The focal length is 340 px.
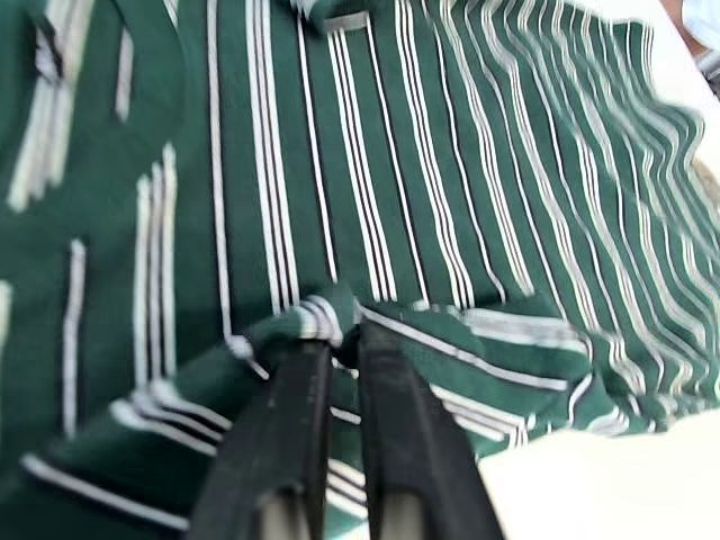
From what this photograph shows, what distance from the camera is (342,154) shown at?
140 millimetres

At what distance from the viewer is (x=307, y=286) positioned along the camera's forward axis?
4.54 inches

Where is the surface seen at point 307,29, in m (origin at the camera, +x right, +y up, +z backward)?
(-0.022, 0.116, -0.150)

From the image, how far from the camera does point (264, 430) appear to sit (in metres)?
0.062

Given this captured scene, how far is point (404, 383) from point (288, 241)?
70 millimetres

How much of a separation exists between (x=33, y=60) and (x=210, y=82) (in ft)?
0.180

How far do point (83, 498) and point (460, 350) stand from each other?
11.6cm

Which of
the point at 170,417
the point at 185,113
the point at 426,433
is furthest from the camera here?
the point at 185,113

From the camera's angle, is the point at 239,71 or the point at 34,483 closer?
the point at 34,483

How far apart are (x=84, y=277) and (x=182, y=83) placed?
7.7cm

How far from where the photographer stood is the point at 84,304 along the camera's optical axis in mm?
97

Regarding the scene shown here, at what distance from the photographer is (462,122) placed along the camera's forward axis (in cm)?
17.4

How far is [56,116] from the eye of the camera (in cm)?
10.6

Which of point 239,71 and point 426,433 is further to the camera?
point 239,71

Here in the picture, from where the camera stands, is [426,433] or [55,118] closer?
[426,433]

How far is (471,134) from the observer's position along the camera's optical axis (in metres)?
0.174

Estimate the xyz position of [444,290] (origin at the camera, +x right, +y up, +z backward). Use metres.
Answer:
(0.035, 0.001, -0.136)

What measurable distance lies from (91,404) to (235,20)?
0.492ft

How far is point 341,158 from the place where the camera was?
0.456ft

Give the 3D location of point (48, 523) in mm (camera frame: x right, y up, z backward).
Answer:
(-71, -53, -76)

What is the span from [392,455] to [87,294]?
0.314 ft

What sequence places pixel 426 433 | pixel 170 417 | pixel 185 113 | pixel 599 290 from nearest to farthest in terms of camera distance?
pixel 426 433 < pixel 170 417 < pixel 185 113 < pixel 599 290

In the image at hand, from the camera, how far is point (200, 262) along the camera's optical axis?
0.355ft
